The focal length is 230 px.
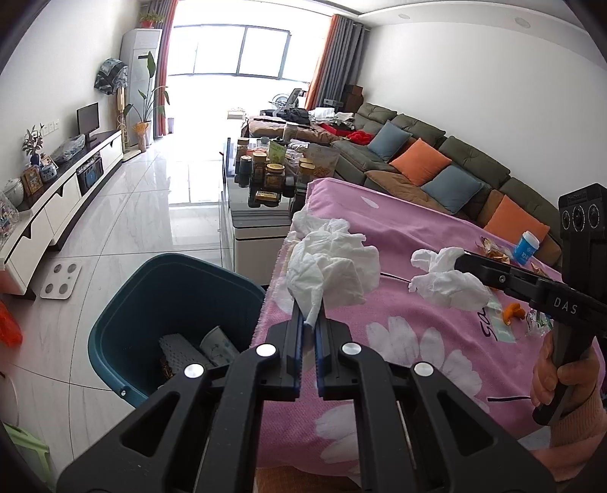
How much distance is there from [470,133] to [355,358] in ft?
7.465

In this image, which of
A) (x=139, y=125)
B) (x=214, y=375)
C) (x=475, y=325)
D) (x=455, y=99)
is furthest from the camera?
(x=139, y=125)

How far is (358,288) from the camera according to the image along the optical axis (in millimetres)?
121

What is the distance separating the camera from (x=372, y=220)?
12.99 inches

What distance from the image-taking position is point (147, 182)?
1697 millimetres

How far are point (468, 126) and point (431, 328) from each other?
2.176 metres

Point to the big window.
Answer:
(231,49)

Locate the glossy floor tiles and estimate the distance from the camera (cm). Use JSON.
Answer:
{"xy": [159, 197], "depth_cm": 155.3}

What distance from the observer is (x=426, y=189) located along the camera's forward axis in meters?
1.571

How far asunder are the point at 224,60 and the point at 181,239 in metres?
4.086

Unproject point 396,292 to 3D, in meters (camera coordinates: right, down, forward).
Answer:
(0.100, 0.054, 0.242)

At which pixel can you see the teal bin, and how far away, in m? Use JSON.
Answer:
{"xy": [144, 303], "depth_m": 0.257}

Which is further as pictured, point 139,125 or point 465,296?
point 139,125

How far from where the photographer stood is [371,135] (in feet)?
7.502

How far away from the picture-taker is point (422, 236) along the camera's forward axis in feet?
1.153

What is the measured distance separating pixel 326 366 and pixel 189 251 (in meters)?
1.312

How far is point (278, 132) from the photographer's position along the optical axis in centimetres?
200.7

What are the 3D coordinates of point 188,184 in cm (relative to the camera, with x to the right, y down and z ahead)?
(-101.1, -51.2, 178.6)

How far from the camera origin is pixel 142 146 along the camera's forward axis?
2193mm

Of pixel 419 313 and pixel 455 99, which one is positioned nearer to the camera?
pixel 419 313
